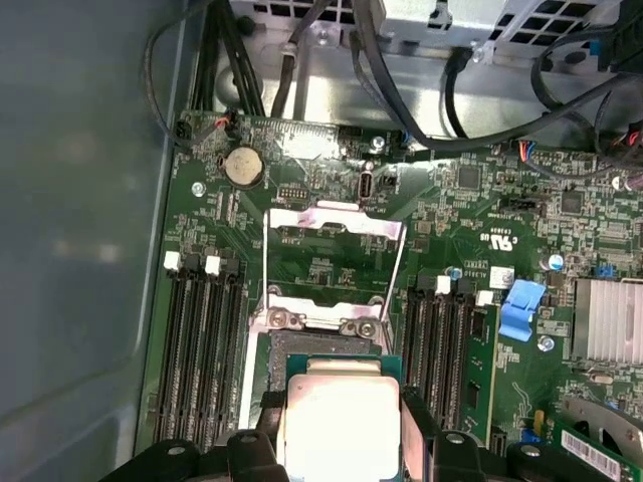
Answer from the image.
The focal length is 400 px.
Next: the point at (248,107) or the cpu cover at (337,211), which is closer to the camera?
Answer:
the cpu cover at (337,211)
